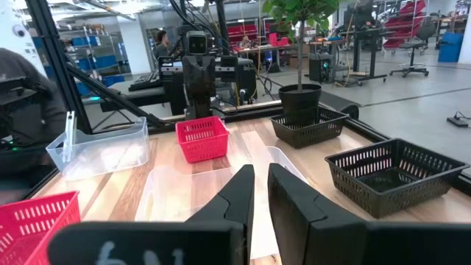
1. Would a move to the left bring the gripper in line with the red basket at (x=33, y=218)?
Yes.
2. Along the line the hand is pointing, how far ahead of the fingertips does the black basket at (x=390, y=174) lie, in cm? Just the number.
25.8
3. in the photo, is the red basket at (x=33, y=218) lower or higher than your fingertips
Lower.
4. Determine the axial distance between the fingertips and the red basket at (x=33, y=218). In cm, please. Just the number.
20.0
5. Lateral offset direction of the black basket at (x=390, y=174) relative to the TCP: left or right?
right
